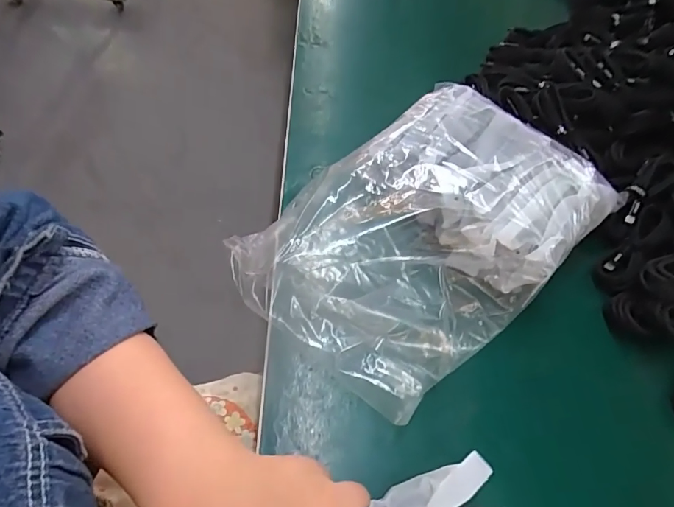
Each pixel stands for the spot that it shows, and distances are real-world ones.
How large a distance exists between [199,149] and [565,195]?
1.421 metres

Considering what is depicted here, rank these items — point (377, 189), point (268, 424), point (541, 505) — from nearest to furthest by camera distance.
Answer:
point (268, 424)
point (377, 189)
point (541, 505)

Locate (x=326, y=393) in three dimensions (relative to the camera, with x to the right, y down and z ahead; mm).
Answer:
(-8, 105, 327)

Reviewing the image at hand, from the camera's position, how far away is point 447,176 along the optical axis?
0.359 metres

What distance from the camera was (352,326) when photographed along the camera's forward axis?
0.356 meters

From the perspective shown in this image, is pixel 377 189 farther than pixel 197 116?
No

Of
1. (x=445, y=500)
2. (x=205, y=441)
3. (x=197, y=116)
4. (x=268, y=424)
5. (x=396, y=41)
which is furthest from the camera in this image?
(x=197, y=116)

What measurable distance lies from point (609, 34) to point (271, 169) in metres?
1.196

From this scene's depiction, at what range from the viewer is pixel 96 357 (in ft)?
0.781

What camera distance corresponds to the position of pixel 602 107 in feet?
1.630

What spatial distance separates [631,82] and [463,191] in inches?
12.18

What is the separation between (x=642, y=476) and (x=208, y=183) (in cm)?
148.7

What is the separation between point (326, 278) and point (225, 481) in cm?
19.8

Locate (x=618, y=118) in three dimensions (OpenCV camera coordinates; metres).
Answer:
(0.317, -0.152, 0.490)

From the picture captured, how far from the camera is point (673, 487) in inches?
14.16

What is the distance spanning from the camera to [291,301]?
0.362 meters

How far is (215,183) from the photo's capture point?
5.224ft

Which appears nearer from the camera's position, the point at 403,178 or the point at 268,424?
the point at 268,424

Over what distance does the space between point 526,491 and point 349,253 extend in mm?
275

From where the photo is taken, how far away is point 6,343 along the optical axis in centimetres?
22.8

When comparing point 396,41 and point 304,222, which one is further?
point 396,41

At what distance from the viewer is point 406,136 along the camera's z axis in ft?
1.274

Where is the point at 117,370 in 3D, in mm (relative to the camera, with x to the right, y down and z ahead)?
(-121, 64, 239)
